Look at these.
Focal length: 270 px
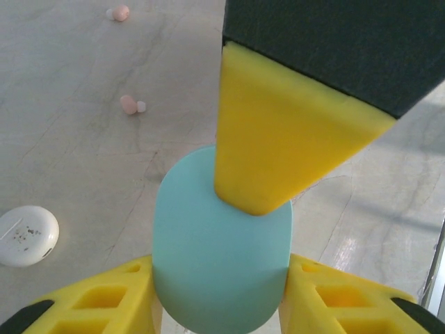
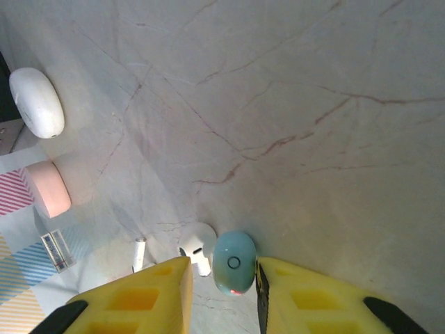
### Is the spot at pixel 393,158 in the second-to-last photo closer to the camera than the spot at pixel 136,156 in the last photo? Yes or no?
no

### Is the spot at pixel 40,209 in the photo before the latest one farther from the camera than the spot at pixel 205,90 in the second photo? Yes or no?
yes

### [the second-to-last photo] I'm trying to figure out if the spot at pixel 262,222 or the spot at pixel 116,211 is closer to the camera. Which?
spot at pixel 262,222

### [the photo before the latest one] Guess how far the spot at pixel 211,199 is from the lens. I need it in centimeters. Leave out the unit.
7.6

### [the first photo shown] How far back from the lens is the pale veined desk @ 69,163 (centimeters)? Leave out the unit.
26.4

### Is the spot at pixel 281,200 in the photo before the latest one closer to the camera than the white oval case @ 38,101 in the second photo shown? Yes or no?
yes

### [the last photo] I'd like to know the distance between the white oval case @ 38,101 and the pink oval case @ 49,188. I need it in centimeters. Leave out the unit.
12.6

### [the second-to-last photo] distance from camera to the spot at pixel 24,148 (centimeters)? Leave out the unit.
26.7

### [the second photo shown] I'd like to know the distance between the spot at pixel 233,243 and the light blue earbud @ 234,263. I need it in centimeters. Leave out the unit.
0.6

